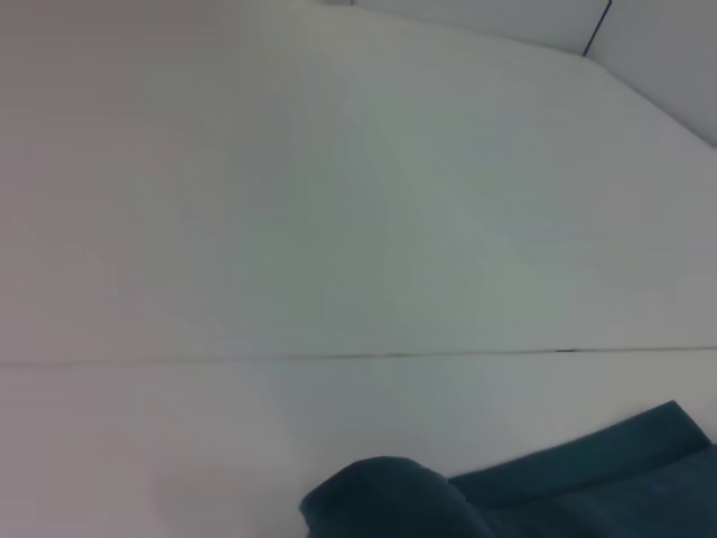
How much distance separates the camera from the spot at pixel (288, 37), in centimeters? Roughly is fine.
About 66 cm
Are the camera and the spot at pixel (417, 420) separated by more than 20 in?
No
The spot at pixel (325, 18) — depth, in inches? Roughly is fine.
About 29 in
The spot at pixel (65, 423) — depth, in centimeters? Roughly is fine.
About 25 cm
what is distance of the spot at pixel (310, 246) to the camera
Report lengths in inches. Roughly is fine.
About 15 in
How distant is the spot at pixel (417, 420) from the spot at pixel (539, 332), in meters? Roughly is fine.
About 0.12 m
